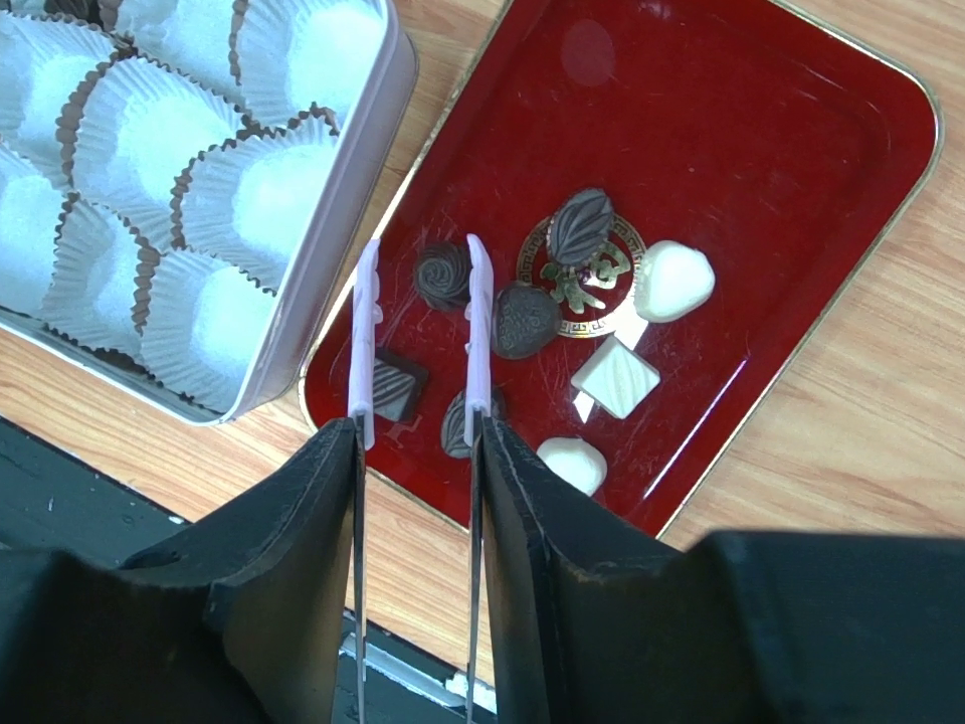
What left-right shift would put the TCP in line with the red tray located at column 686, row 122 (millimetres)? right: 110 mm
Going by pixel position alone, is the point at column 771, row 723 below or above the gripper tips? below
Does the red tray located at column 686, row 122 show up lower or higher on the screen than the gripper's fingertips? higher
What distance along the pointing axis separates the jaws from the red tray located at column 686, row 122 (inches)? 6.3 in
